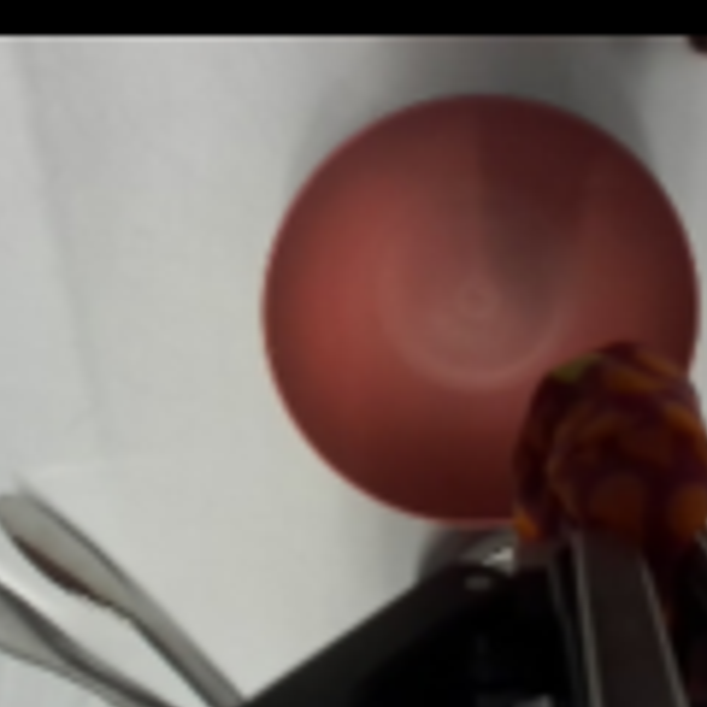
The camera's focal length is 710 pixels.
Which is the closer of the two, the surface at (291, 256) or the surface at (73, 592)?
The surface at (291, 256)
Need to know if the surface at (285, 556) is further from the camera than the surface at (338, 662). (Y/N)
Y
Let me know the depth of the surface at (509, 356). Give it in cm.
33.9 centimeters
